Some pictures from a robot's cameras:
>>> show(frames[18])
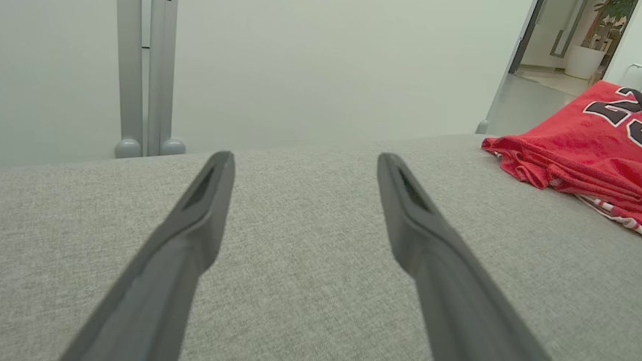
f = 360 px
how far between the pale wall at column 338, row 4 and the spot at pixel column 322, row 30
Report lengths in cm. 5.6 cm
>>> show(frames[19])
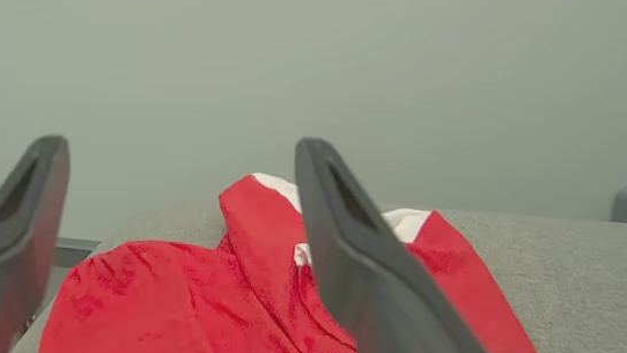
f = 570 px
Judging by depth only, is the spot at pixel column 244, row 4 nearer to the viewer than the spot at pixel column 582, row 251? no
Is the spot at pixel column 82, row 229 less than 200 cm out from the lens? yes
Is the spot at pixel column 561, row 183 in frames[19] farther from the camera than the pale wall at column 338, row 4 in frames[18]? yes
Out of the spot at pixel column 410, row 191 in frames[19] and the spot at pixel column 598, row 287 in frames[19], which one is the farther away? the spot at pixel column 410, row 191 in frames[19]
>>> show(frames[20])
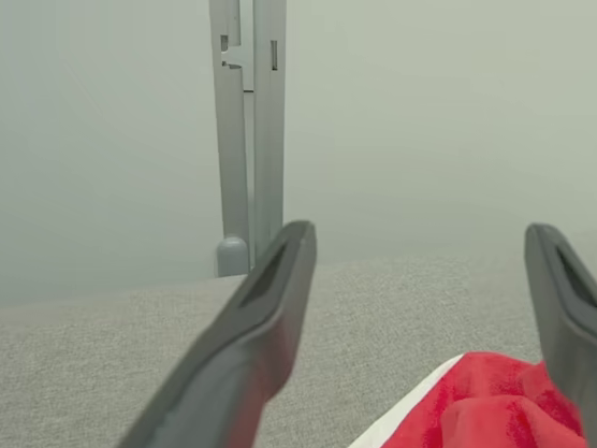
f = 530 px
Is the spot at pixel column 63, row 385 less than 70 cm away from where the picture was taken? yes
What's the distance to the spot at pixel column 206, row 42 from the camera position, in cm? 62.6 cm
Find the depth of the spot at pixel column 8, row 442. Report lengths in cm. 28.0 cm
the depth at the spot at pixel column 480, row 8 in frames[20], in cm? 66.2 cm
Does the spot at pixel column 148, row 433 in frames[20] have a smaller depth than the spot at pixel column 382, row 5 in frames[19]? yes
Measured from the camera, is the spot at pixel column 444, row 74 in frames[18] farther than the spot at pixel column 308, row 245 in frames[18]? yes
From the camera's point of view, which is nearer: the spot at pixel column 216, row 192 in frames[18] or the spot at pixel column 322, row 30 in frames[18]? the spot at pixel column 216, row 192 in frames[18]
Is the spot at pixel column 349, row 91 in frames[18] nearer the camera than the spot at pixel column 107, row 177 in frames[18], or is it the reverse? the spot at pixel column 107, row 177 in frames[18]
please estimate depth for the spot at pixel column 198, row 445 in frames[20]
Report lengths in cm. 6.7 cm
